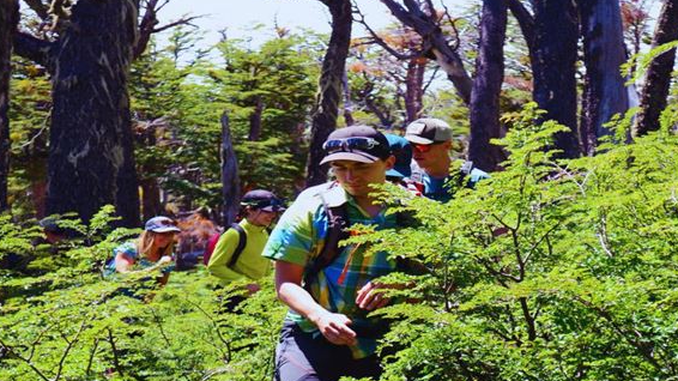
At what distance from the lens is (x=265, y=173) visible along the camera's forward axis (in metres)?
23.6

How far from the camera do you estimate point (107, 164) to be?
342 inches

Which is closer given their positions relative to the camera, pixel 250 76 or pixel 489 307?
pixel 489 307

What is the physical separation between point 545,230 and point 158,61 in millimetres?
23641

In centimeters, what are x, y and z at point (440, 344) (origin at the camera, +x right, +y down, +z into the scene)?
(30, 46, 265)

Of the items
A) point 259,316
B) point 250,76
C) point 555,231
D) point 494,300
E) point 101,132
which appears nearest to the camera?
point 494,300

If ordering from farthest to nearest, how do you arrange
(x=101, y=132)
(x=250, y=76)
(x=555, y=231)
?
(x=250, y=76) > (x=101, y=132) > (x=555, y=231)

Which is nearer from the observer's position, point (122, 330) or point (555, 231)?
point (555, 231)

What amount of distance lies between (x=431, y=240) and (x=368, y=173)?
551 mm

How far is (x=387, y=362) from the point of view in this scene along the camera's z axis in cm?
318

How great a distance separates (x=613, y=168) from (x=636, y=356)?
159 cm

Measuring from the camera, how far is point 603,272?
2.74 m

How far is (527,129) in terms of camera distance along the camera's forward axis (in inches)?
123

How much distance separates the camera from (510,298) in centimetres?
265

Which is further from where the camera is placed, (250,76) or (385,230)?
(250,76)

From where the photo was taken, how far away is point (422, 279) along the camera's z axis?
2903 mm

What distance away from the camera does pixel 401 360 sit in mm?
2706

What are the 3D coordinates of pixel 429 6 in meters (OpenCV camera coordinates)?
(1.75, -3.57, 17.40)

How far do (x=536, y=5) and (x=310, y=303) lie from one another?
954 centimetres

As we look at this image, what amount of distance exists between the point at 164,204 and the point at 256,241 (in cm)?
2489

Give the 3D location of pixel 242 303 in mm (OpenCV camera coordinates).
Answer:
(-498, 585, 4624)

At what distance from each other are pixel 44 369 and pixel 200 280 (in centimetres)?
188

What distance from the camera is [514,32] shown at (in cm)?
3069
